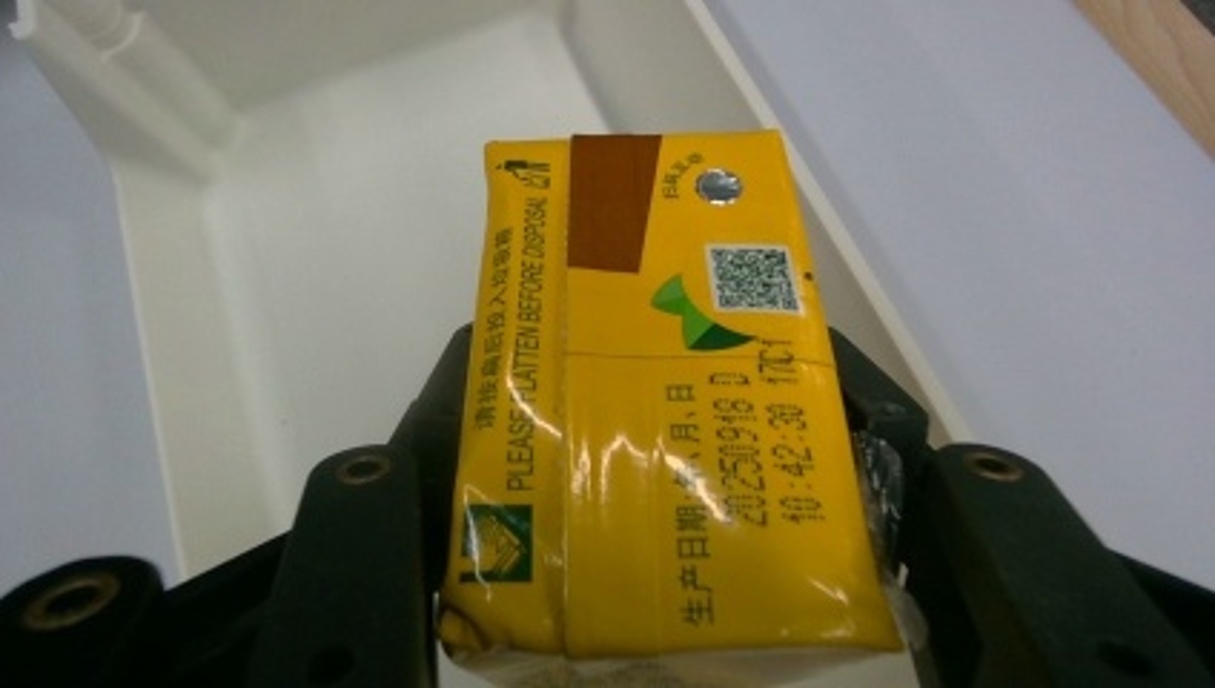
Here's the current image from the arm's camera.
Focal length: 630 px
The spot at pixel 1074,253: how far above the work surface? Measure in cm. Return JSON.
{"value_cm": 0.0}
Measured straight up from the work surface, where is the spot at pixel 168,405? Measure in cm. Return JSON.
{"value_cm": 2.7}
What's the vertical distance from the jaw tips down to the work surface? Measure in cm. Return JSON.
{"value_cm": 11.2}
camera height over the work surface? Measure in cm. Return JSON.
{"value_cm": 22.0}
